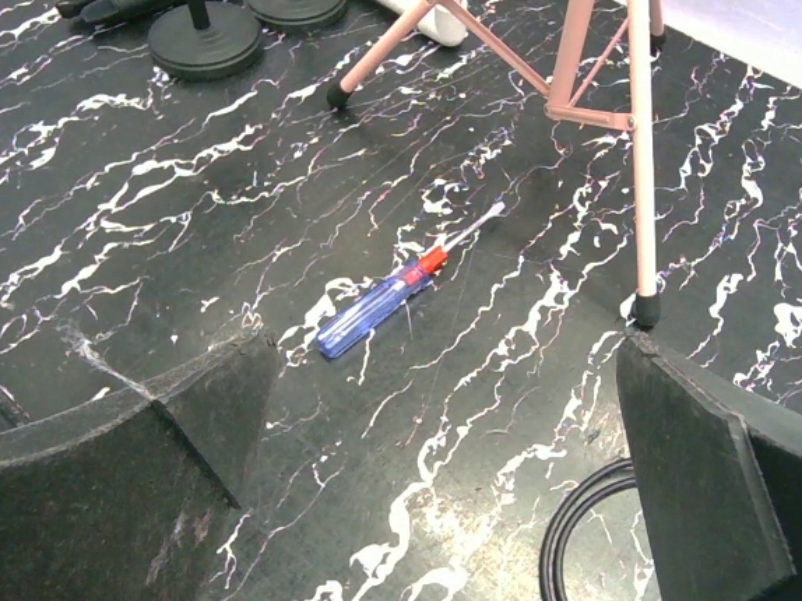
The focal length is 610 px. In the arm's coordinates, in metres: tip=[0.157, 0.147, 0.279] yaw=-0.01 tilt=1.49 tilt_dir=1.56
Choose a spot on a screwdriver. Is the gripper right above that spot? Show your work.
Screwdriver: pixel (380, 301)
Going straight down, the gripper lands at: (440, 554)
Gap right in the image ≈ -0.048 m
Gap up in the image ≈ 0.171 m
Image right, in the arm's axes = (cos(yaw), sin(yaw)) = (cos(-0.01), sin(-0.01)) = (1.000, -0.010)
Image up, in the arm's axes = (-sin(yaw), cos(yaw)) = (0.010, 1.000)
Move = gap right × image right + gap up × image up = -0.048 × (1.000, -0.010) + 0.171 × (0.010, 1.000) = (-0.046, 0.171) m
Goal = tip + move = (0.157, 0.147) + (-0.046, 0.171) = (0.111, 0.318) m
Length of the move = √((-0.046)² + 0.171²) = 0.177 m
Lined up (within 0.02 m)? 0.177 ≥ 0.02, so no
